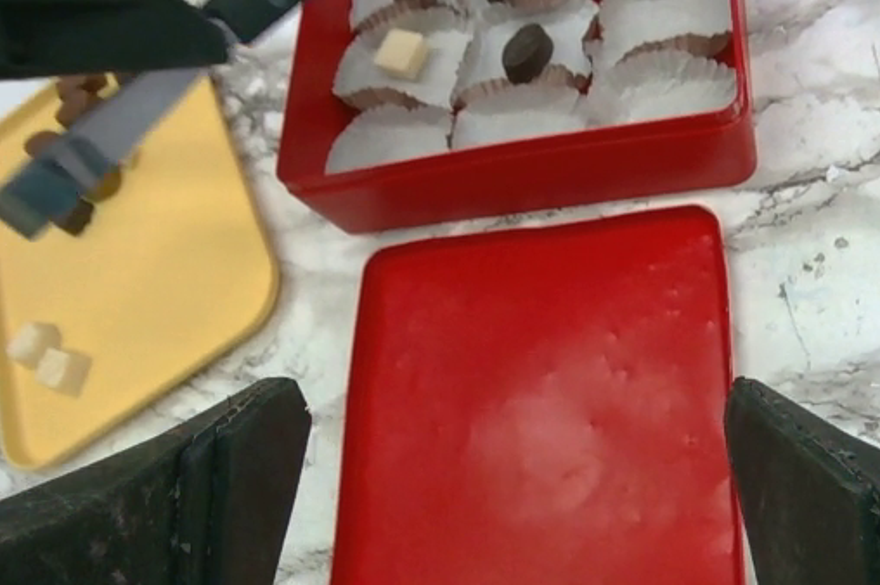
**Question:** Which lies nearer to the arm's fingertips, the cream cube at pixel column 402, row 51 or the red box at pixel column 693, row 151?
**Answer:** the red box

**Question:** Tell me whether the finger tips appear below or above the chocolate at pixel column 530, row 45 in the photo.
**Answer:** below

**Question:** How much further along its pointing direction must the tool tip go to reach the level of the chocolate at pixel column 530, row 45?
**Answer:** 31.0 cm

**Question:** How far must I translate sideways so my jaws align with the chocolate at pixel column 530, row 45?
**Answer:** 0.2 cm right

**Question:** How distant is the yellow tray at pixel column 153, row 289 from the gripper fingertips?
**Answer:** 42.5 cm

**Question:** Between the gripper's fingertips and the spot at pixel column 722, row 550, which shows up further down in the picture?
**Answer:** the spot at pixel column 722, row 550

